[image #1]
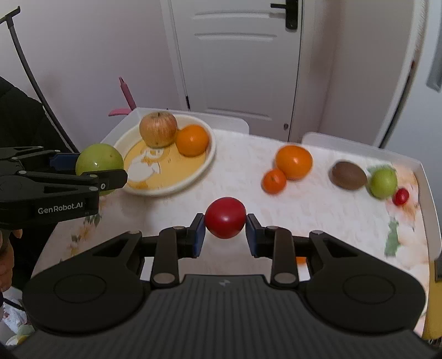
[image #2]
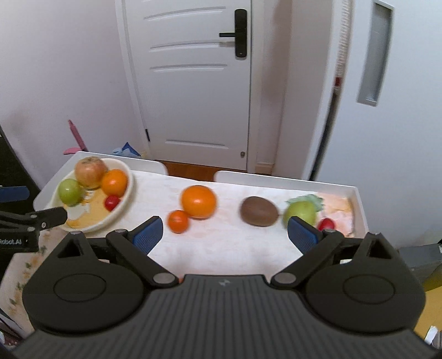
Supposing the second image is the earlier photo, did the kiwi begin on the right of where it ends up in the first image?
No.
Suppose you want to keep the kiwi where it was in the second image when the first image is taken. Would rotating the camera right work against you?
No.
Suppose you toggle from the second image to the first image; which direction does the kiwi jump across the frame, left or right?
Right.
